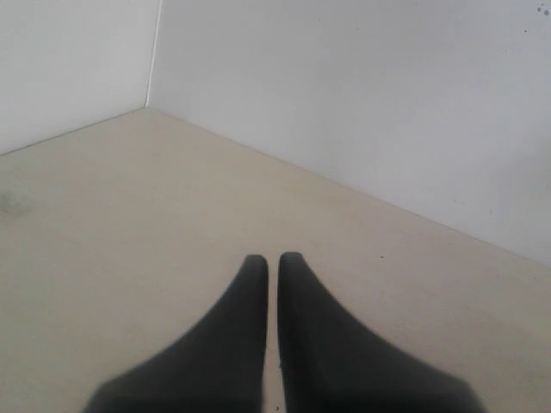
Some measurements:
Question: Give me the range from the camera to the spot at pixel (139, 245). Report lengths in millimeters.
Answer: about 421 mm

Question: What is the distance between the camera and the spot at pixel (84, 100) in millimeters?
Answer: about 613 mm

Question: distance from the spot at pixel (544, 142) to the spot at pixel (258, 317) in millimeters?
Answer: about 609 mm

